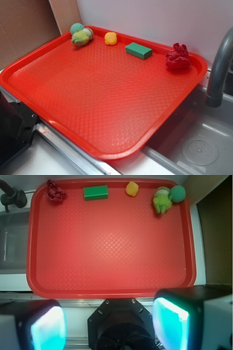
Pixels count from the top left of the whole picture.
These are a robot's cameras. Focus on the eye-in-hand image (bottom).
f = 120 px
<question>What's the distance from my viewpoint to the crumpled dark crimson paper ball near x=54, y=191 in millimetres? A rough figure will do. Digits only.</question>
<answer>286</answer>
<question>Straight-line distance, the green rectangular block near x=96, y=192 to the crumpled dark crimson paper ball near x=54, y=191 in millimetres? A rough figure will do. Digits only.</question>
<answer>104</answer>
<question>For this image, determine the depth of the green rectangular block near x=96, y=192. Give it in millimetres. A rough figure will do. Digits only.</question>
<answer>299</answer>
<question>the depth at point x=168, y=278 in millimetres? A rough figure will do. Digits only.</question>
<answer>297</answer>
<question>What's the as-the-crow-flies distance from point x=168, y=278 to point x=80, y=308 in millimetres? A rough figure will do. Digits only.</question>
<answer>233</answer>
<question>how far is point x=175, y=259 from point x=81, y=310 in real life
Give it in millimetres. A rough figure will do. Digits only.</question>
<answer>272</answer>
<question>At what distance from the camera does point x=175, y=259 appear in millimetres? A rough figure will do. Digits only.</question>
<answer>301</answer>
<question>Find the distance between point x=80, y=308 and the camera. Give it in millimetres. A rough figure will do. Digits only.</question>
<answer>300</answer>
